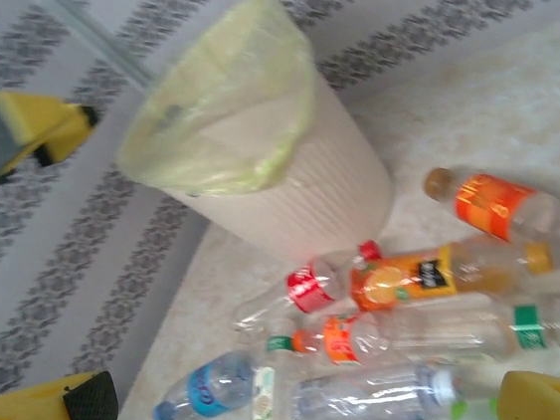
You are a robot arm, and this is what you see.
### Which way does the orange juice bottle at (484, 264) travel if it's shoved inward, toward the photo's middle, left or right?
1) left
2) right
1

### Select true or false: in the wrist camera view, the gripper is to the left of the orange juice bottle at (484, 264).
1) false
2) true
2

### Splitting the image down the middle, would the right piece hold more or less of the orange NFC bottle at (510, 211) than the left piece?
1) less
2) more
2

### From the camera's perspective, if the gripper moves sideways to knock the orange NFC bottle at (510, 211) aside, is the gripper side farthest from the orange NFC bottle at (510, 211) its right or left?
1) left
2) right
1

